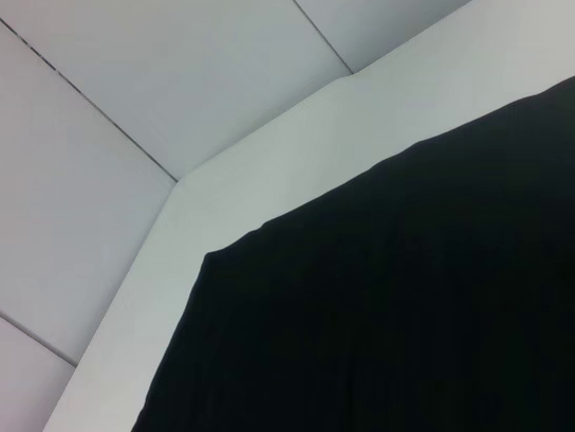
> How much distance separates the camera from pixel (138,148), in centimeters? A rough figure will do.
121 centimeters
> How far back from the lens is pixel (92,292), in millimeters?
1032 millimeters
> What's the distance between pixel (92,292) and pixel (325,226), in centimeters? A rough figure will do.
50 centimeters
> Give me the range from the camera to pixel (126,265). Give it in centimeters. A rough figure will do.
110 centimeters
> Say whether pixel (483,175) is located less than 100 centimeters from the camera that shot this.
yes
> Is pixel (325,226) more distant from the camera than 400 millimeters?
yes
